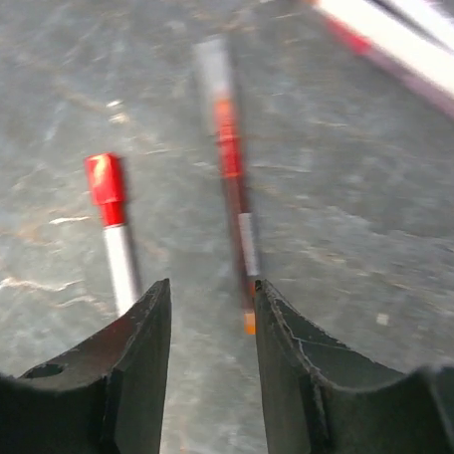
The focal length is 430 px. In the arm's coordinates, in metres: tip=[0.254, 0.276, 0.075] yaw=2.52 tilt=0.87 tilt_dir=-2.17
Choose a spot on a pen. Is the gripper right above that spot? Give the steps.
Pen: pixel (209, 52)
Where the gripper would land: (218, 271)
Gap right in the picture ≈ -0.004 m
Gap up in the picture ≈ 0.107 m
Picture right, in the arm's axes = (cos(yaw), sin(yaw)) = (cos(2.52), sin(2.52)) = (-0.813, 0.582)
Picture up, in the arm's axes = (-sin(yaw), cos(yaw)) = (-0.582, -0.813)
Move = gap right * picture right + gap up * picture up = -0.004 * (-0.813, 0.582) + 0.107 * (-0.582, -0.813) = (-0.059, -0.089) m
Target = tip + move = (0.254, 0.276) + (-0.059, -0.089) = (0.195, 0.187) m
Length of the move = sqrt((-0.059)^2 + (-0.089)^2) = 0.107 m
Lined up (within 0.02 m)? 0.107 >= 0.02, so no
